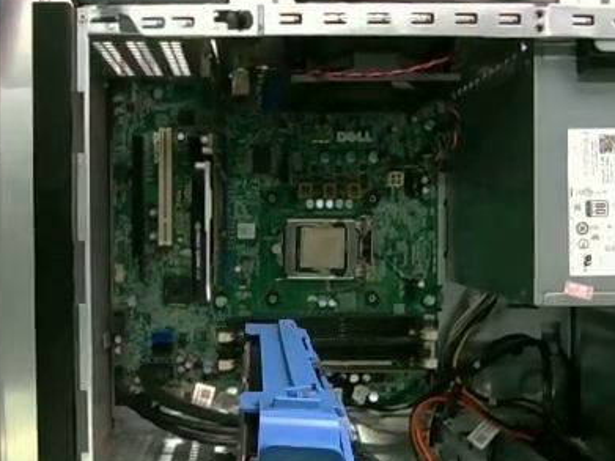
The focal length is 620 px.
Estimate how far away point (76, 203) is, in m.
0.312
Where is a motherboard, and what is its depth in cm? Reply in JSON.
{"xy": [258, 211], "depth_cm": 46.3}
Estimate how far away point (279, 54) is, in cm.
36.8
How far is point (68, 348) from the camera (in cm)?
30.8
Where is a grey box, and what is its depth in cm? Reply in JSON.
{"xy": [513, 205], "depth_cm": 35.2}
